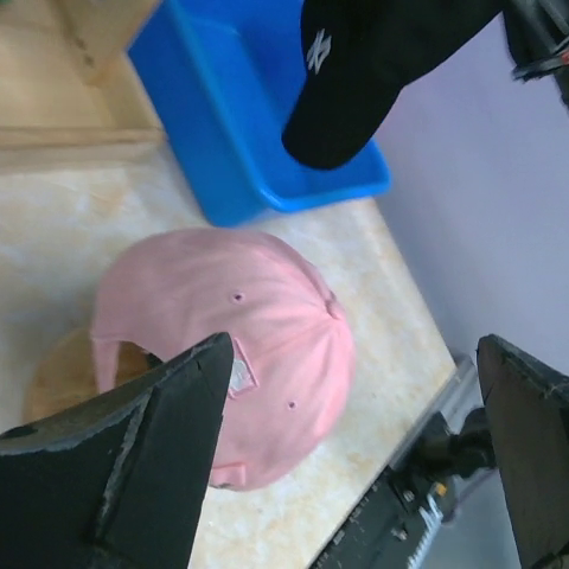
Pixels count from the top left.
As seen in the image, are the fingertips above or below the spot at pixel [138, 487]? Above.
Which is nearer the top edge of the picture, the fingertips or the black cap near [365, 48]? The black cap near [365, 48].
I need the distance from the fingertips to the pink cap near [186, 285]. 14.8 centimeters.
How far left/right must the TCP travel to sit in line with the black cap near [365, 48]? Right by 0.7 centimeters.
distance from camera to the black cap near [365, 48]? 40.5 centimeters.
